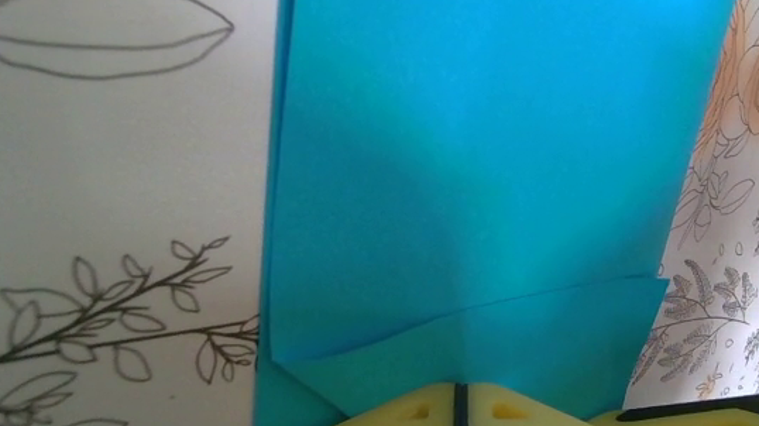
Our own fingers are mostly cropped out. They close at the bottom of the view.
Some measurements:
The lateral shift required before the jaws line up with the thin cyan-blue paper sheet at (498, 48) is 0.005 m to the right.
